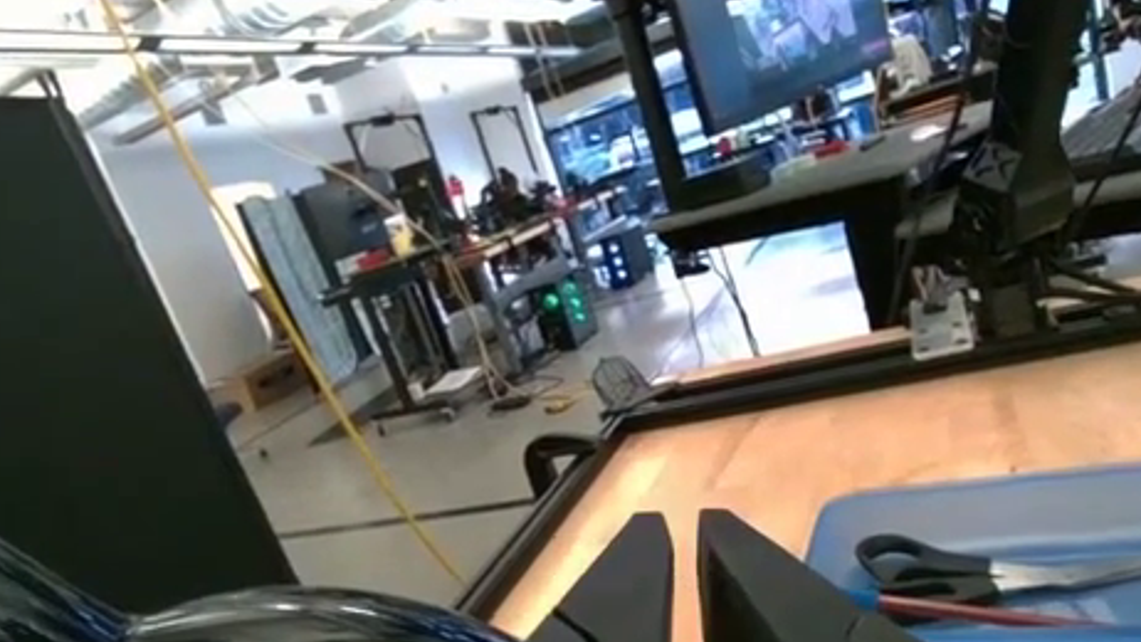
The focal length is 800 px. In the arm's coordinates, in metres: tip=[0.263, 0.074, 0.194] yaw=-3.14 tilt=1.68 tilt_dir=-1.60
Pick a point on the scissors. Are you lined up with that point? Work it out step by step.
Scissors: at (934, 574)
Spot straight below the gripper: below the picture
Error right in the picture ≈ 0.109 m
Error up in the picture ≈ 0.277 m
Picture right, in the arm's axes = (cos(yaw), sin(yaw)) = (cos(-3.14), sin(-3.14)) = (-1.000, -0.002)
Picture up, in the arm's axes = (-sin(yaw), cos(yaw)) = (0.002, -1.000)
Move = error right * picture right + error up * picture up = 0.109 * (-1.000, -0.002) + 0.277 * (0.002, -1.000) = (-0.108, -0.277) m
Goal = tip + move = (0.263, 0.074) + (-0.108, -0.277) = (0.155, -0.203) m
Length of the move = sqrt((-0.108)^2 + (-0.277)^2) = 0.297 m
Lined up (within 0.02 m)? 0.297 >= 0.02, so no
